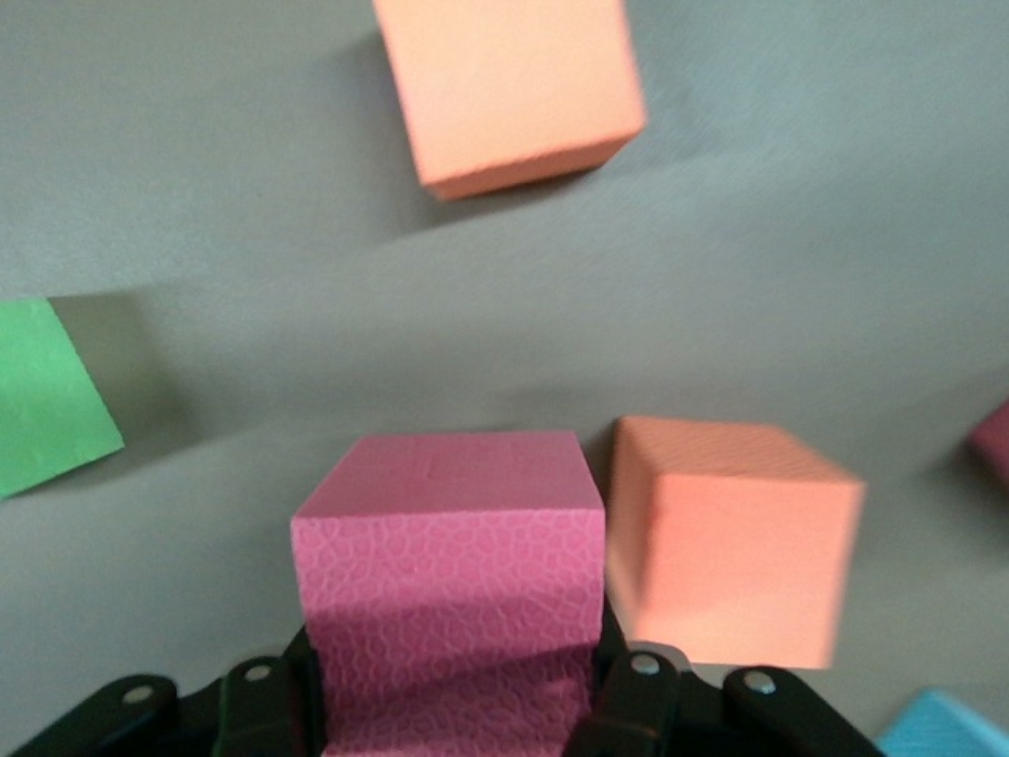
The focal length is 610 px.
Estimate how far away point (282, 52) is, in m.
0.202
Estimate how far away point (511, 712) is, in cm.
11.8
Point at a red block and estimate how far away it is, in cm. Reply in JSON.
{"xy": [450, 552], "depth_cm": 11.3}
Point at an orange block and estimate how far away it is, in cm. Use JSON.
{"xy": [733, 536], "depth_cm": 17.8}
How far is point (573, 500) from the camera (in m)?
0.118
